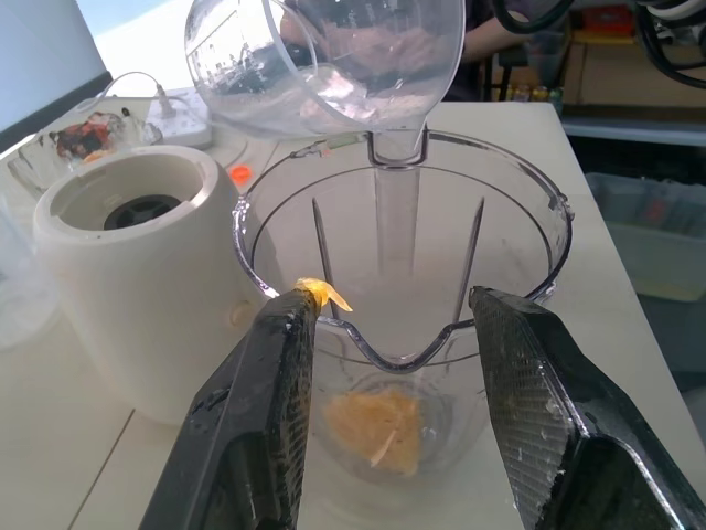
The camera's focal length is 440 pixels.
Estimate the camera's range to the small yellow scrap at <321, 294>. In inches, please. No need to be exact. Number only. 4
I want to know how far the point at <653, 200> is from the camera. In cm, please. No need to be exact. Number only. 117
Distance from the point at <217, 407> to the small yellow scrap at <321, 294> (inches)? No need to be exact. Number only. 2
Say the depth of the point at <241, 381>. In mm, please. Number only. 64
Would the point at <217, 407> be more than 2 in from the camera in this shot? yep
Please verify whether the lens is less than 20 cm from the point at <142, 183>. nope
